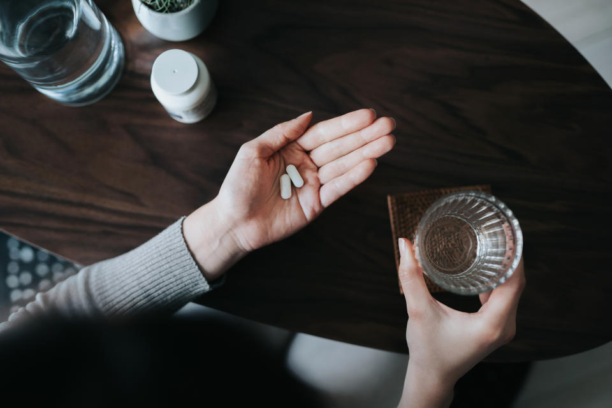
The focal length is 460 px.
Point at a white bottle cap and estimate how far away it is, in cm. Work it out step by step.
Position in the image: (174, 71)
Opposite edges: (151, 80), (197, 63)
Apparent size = √((197 − 151)² + (80 − 63)²) = 49 px
Real size ≈ 4.0 cm
Distance from the camera = focal length × real size / apparent size = 460 × 4.0 / 49 = 37.6 cm
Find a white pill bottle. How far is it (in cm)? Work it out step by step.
Position in the image: (183, 85)
Opposite edges: (162, 52), (203, 118)
Apparent size = √((203 − 162)² + (118 − 52)²) = 78 px
Real size ≈ 6.4 cm
Distance from the camera = focal length × real size / apparent size = 460 × 6.4 / 78 = 37.7 cm
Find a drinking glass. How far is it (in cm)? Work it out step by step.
Position in the image: (469, 243)
Opposite edges: (414, 239), (521, 247)
Apparent size = √((521 − 414)² + (247 − 239)²) = 107 px
Real size ≈ 9.3 cm
Distance from the camera = focal length × real size / apparent size = 460 × 9.3 / 107 = 40.0 cm
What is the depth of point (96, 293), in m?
0.406
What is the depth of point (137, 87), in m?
0.429
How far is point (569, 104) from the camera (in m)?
0.437
